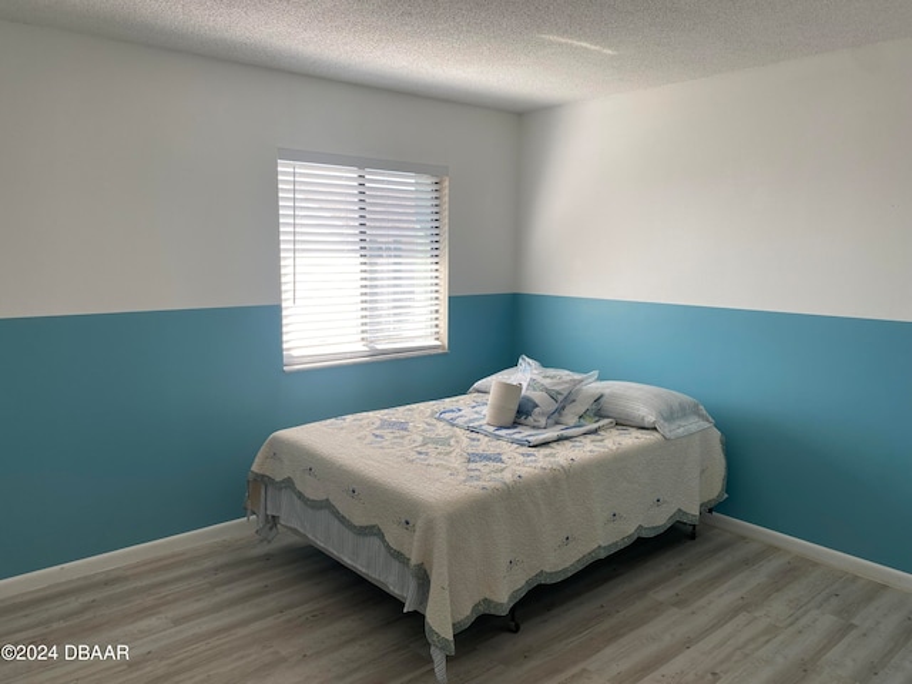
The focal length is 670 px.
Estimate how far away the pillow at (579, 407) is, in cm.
354.9
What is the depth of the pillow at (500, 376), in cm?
398.0
